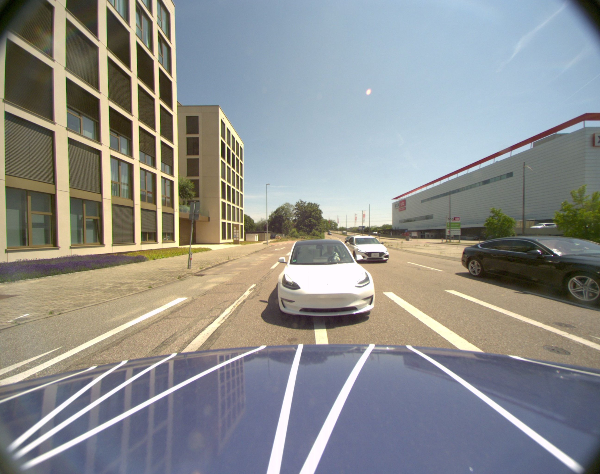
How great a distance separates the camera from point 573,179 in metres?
52.4

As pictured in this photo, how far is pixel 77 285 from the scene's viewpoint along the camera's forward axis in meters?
7.68

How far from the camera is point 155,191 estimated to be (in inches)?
783

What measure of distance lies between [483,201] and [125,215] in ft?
345

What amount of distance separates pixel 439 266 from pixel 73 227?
2165 cm

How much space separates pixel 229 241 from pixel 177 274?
98.3 ft

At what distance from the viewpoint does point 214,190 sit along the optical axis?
35.0 m

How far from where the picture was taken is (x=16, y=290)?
22.4 ft

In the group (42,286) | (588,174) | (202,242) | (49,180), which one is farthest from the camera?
(588,174)

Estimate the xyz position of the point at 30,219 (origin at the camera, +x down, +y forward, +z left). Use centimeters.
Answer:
(-103, 1094, 1404)

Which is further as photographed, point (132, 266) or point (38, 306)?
point (132, 266)

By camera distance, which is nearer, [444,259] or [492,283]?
[492,283]

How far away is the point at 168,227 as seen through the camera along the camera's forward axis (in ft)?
71.8

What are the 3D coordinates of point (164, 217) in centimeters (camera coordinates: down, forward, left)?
(-224, 2125, 1382)

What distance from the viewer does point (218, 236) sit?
35.2m

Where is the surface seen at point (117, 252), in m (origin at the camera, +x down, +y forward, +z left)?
(0.96, 15.70, 13.71)

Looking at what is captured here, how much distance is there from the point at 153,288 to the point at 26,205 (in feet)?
32.4

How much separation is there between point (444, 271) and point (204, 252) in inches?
761

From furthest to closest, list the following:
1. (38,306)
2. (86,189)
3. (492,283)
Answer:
1. (86,189)
2. (492,283)
3. (38,306)

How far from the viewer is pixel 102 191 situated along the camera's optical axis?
47.9 ft

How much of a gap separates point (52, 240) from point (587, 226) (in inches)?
1979

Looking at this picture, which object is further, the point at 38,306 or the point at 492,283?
the point at 492,283

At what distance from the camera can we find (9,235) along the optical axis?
10.4 m
